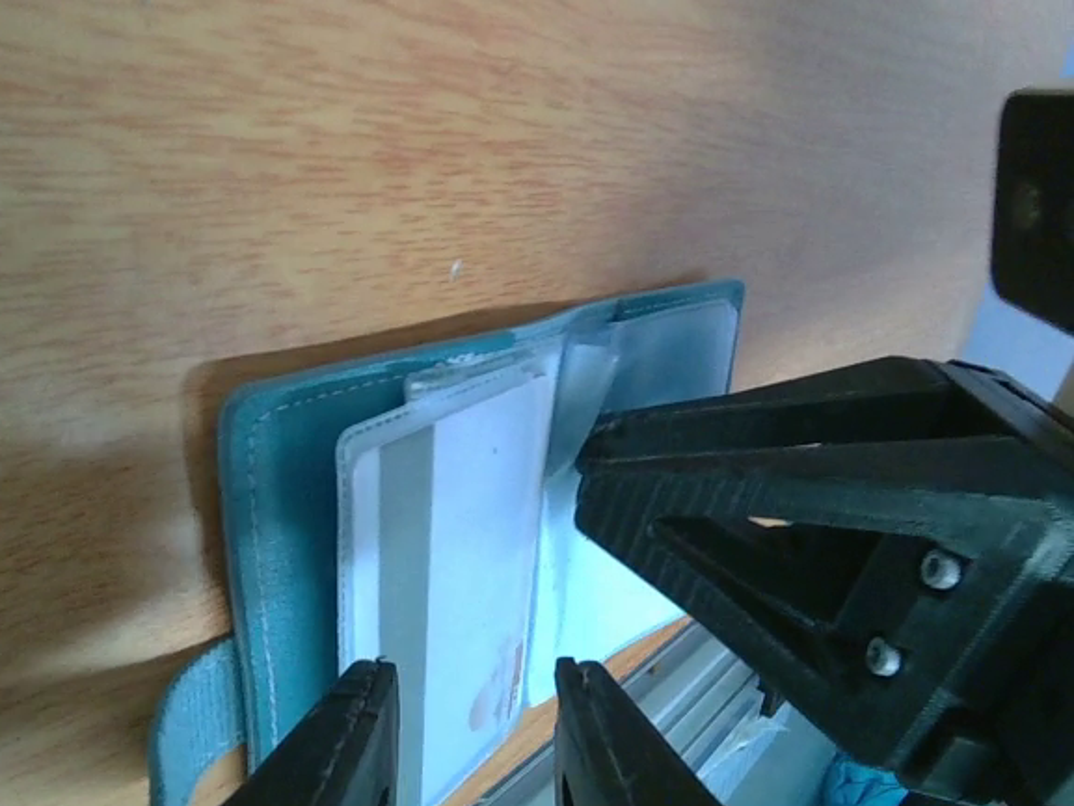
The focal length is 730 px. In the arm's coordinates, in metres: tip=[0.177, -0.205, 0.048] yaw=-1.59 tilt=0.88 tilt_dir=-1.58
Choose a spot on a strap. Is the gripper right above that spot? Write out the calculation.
Strap: pixel (200, 725)
Going straight down, the gripper lands at: (339, 610)
Gap right in the picture: about -0.021 m
Gap up in the picture: about -0.014 m
Picture right, in the arm's axes = (cos(yaw), sin(yaw)) = (cos(-1.59), sin(-1.59)) = (-0.019, -1.000)
Picture up, in the arm's axes = (-sin(yaw), cos(yaw)) = (1.000, -0.019)
Move = gap right * picture right + gap up * picture up = -0.021 * (-0.019, -1.000) + (-0.014) * (1.000, -0.019) = (-0.014, 0.021) m
New position = tip + move = (0.177, -0.205) + (-0.014, 0.021) = (0.163, -0.184) m
Distance to move = sqrt((-0.014)^2 + 0.021^2) = 0.025 m
Lined up (within 0.02 m)? 0.025 >= 0.02, so no
